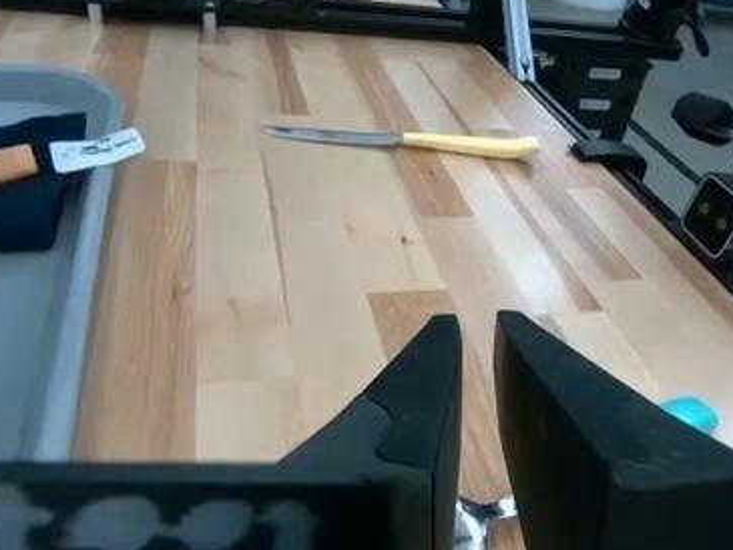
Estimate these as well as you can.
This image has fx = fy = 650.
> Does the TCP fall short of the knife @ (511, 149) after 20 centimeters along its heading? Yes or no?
yes
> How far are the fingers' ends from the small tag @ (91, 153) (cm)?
33.5 centimeters
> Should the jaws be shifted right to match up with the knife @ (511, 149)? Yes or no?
yes
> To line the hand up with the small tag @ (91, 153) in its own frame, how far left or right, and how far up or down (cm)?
20.2 centimeters to the left, then 3.0 centimeters down
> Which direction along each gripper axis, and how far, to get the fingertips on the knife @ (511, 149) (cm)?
5.7 centimeters to the right, then 6.1 centimeters down, then 41.1 centimeters forward
